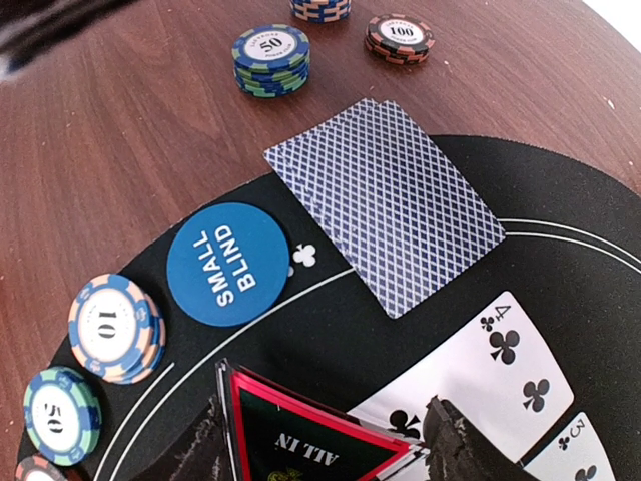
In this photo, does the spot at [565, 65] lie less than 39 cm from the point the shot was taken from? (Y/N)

Y

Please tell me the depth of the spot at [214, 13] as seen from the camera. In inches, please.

About 7.6 in

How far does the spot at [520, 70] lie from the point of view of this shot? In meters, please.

About 0.180 m

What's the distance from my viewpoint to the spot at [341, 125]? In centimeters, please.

About 15.1 cm

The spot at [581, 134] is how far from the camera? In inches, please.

About 6.5 in

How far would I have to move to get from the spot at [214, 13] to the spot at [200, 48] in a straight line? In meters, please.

About 0.042 m

